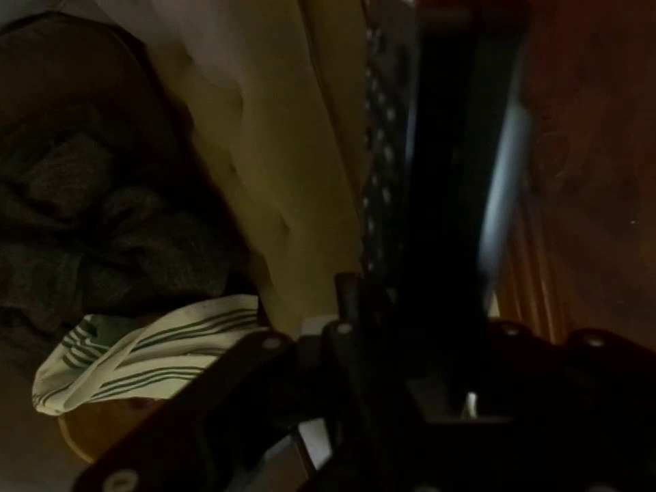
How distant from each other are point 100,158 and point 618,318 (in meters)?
0.600

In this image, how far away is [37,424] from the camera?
0.853m

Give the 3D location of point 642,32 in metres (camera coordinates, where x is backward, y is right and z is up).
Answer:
(-0.198, 0.120, 0.082)

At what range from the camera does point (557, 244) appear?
0.224m

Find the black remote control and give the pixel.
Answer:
(445, 171)

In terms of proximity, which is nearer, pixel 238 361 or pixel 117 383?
pixel 238 361

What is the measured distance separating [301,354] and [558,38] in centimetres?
15.5

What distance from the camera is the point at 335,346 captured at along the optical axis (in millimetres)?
121

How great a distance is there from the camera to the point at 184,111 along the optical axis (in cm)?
74.2

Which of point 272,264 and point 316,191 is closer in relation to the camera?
point 316,191

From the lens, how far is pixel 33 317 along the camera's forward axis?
1.985ft

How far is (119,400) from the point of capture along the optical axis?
80.7 cm

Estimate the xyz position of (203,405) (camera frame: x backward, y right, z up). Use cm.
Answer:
(-9.7, -2.4, -3.1)

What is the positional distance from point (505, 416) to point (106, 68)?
2.423 ft

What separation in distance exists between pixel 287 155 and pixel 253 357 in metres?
0.454

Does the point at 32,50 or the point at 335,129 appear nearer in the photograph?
the point at 335,129

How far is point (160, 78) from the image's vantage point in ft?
2.407

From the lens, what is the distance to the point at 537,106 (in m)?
0.198
